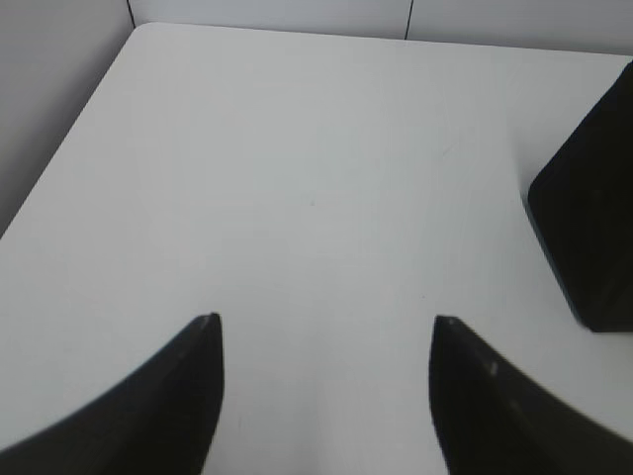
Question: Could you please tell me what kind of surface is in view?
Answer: A plain, pale grey flat surface

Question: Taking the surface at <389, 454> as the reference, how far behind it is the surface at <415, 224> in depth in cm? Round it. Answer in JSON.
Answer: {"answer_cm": 14}

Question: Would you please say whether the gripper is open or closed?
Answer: The gripper is open, with a gap between its two fingers.

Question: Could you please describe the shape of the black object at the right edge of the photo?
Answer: The part in view looks boxy and angular, with straight edges.

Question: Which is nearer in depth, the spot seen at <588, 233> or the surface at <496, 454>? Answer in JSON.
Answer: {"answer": "surface at <496, 454>"}

